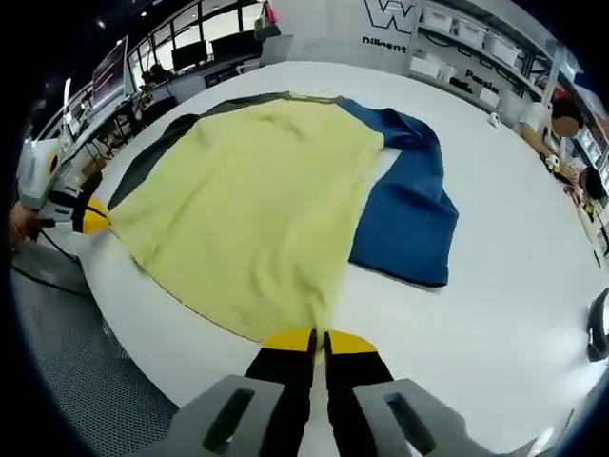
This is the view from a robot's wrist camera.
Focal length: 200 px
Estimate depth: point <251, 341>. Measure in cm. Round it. 12
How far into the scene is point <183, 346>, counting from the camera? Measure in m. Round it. 0.11
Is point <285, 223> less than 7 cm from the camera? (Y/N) N
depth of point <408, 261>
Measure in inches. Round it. 6
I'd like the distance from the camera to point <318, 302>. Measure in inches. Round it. 5
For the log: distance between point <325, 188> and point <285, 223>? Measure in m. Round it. 0.05
